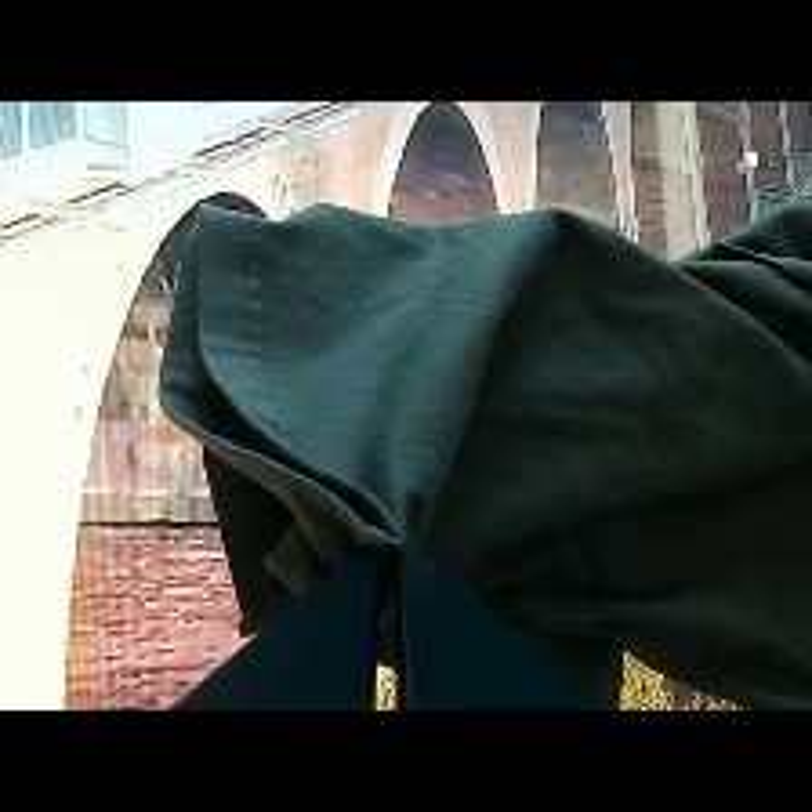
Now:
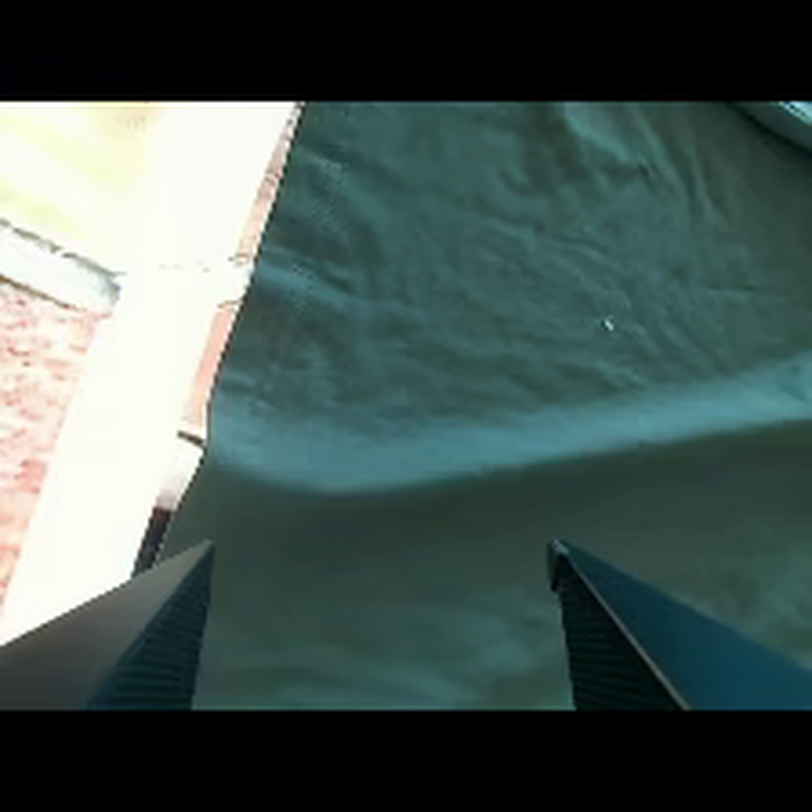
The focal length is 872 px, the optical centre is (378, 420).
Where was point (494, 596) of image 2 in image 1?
out of view
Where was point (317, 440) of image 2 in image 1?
out of view
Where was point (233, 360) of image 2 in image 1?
out of view
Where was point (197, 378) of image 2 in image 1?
out of view
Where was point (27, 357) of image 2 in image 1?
out of view
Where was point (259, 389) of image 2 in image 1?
out of view
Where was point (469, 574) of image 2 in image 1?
out of view
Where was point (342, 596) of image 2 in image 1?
out of view
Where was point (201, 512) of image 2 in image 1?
out of view
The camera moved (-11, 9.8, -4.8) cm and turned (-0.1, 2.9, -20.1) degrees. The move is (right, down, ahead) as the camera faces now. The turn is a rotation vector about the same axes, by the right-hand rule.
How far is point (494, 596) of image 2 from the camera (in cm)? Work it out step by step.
Same point in image 1: out of view, so can't triangulate
Estimated depth ≈ 35.5 cm
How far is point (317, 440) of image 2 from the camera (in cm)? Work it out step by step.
Same point in image 1: out of view, so can't triangulate
Estimated depth ≈ 31.1 cm
